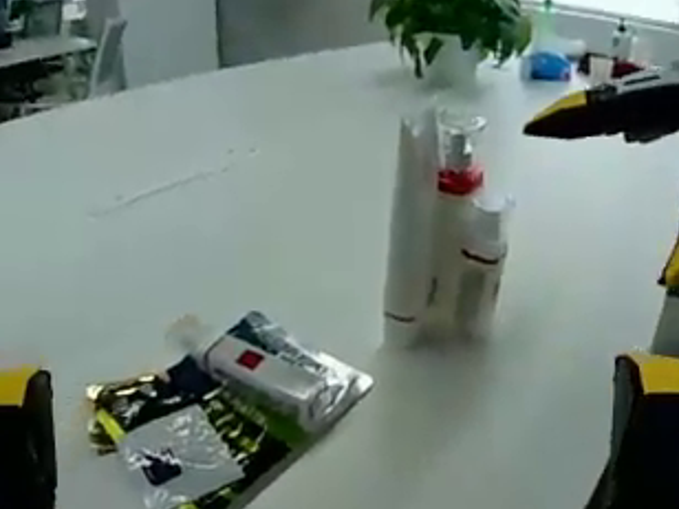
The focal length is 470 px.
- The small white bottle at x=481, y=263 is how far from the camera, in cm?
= 32.1
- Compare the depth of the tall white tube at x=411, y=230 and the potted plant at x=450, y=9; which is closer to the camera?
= tall white tube
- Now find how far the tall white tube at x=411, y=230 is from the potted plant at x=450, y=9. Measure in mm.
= 836
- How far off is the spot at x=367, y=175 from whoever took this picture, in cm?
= 63.2
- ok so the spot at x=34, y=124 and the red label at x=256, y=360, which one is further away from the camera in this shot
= spot at x=34, y=124
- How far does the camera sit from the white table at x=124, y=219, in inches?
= 20.4
